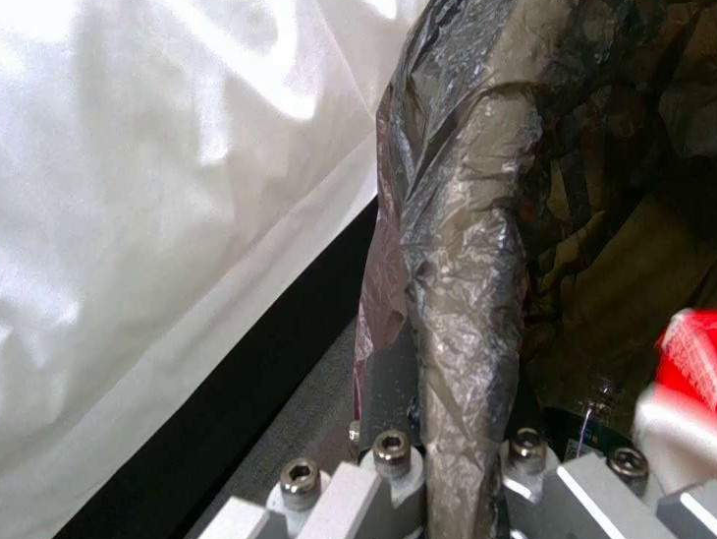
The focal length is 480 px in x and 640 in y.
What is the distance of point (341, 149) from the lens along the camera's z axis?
1.207 ft

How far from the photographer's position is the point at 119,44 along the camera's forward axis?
0.259 metres

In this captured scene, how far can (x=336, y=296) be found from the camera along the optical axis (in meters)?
0.436

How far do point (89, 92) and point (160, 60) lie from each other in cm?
3.9

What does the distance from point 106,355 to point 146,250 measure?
49 mm

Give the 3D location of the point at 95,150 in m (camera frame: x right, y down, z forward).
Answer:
(-0.132, -0.044, 0.254)

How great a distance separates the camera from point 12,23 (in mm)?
231

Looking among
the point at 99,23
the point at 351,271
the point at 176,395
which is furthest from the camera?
the point at 351,271

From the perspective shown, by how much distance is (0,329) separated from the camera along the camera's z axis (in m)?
0.238

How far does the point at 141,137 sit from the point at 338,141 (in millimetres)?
139

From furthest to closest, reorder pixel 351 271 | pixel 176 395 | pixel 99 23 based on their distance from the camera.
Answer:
pixel 351 271 > pixel 176 395 > pixel 99 23

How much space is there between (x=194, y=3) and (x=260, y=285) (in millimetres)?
141

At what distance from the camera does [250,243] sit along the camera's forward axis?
0.332 m

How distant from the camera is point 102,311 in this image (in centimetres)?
26.7

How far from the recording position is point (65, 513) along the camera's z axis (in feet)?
0.938

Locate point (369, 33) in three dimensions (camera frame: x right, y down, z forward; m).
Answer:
(0.009, -0.131, 0.362)

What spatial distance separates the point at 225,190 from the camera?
306 mm

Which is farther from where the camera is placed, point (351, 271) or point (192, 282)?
point (351, 271)

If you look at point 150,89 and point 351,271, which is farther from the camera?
point 351,271

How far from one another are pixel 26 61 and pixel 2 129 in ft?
0.085

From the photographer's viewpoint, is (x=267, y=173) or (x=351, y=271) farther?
(x=351, y=271)

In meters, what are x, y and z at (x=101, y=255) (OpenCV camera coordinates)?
(-0.134, -0.005, 0.261)

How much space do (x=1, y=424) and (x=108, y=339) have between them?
55 mm
